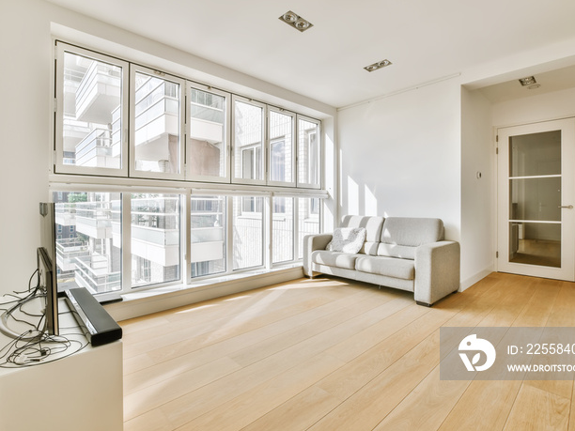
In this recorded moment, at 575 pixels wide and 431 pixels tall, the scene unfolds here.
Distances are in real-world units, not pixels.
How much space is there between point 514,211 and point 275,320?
4.17 m

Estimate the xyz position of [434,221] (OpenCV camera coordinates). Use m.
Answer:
(1.83, 0.07, 3.77)

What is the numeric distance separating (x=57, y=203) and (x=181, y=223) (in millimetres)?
1154

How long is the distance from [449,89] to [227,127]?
112 inches

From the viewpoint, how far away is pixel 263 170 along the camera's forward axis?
4.32m

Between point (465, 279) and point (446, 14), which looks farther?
point (465, 279)

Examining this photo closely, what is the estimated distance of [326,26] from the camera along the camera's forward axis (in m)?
2.79

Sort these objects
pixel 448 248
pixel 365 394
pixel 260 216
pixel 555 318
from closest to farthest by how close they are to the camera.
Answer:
pixel 365 394, pixel 555 318, pixel 448 248, pixel 260 216

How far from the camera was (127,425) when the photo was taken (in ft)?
4.79

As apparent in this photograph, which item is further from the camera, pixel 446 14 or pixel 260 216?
pixel 260 216

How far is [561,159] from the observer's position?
421cm

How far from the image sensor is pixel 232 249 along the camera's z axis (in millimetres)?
3946

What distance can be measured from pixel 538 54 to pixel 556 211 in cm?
230

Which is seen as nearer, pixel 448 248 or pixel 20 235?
pixel 20 235

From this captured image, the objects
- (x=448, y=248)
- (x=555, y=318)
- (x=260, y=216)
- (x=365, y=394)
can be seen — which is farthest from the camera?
(x=260, y=216)

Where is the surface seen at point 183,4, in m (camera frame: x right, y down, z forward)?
(-0.85, -1.73, 2.50)

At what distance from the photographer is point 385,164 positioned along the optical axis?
4.46m

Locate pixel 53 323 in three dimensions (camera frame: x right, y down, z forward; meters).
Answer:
(-0.94, 0.44, 1.23)

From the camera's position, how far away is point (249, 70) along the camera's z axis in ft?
12.2

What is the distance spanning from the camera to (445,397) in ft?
5.49

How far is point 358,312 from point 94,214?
2.75 meters

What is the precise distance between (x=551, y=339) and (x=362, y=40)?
121 inches

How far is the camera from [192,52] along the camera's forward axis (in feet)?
10.7
